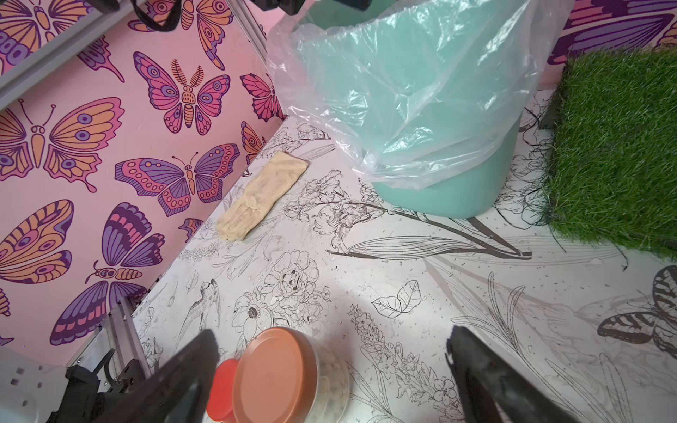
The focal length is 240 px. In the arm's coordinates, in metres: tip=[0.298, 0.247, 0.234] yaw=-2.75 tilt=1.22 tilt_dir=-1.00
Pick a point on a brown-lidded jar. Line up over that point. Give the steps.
Brown-lidded jar: pixel (282, 374)
Going straight down, the gripper lands at: (428, 397)
Error right in the image ≈ -0.106 m
Error up in the image ≈ 0.009 m
Image right, in the arm's axes = (cos(yaw), sin(yaw)) = (cos(-2.75), sin(-2.75)) = (-0.924, -0.382)
Image up, in the arm's axes = (-sin(yaw), cos(yaw)) = (0.382, -0.924)
Move = error right × image right + error up × image up = -0.106 × (-0.924, -0.382) + 0.009 × (0.382, -0.924) = (0.101, 0.032) m
Target = tip + move = (0.298, 0.247) + (0.101, 0.032) = (0.399, 0.279) m
Length of the move = √(0.101² + 0.032²) = 0.106 m
Lined up before moving (within 0.02 m)? 0.106 ≥ 0.02, so no
